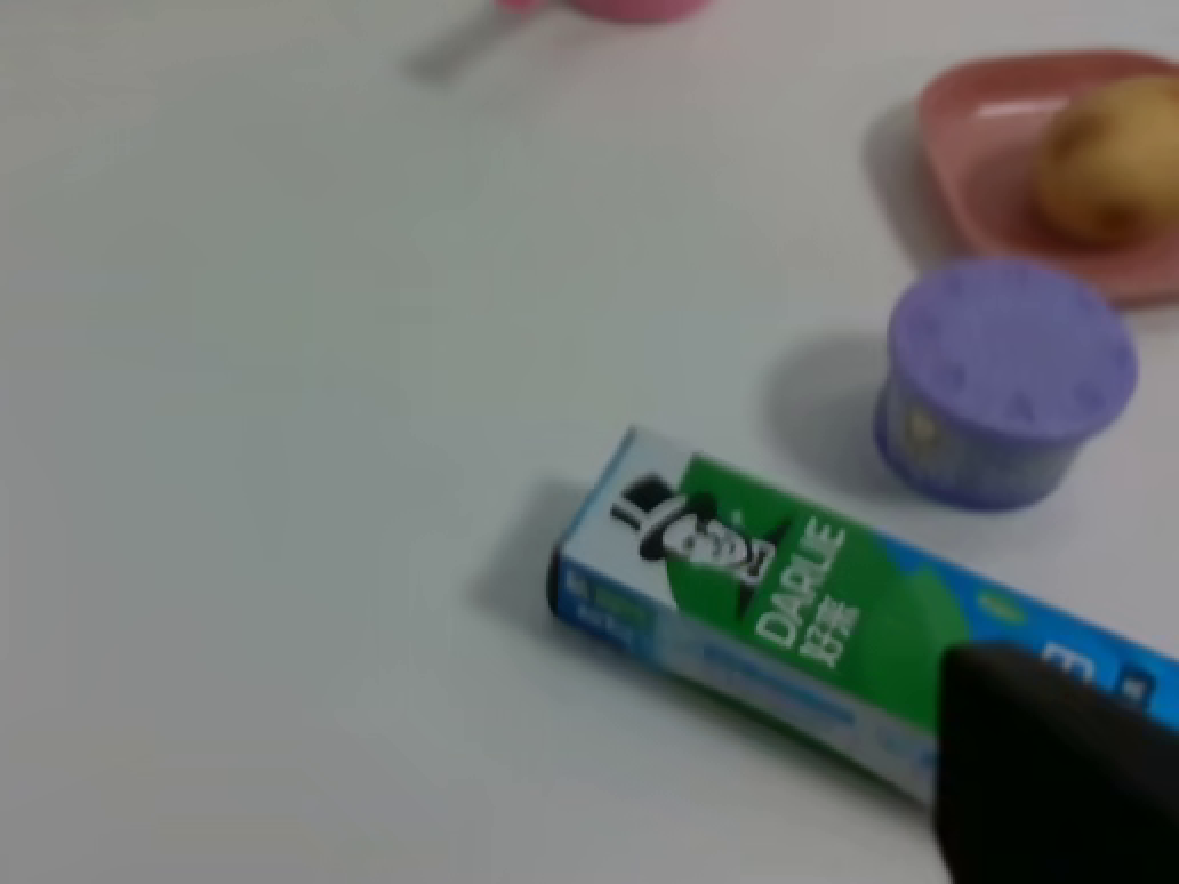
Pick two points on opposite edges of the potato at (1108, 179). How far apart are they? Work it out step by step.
Actual size ≈ 6.0 cm
Endpoints: (1108, 87), (1108, 243)
Size in pixels = 243 - 87 = 156 px
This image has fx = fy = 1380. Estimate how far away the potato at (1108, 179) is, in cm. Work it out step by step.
Distance = focal length · actual size / size in pixels = 1380 · 6.0 / 156 = 53.1 cm
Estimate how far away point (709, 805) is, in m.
0.408
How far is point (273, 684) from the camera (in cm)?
43.7
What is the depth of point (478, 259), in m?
0.568
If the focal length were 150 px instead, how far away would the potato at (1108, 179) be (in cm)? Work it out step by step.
Distance = focal length · actual size / size in pixels = 150 · 6.0 / 156 = 5.8 cm
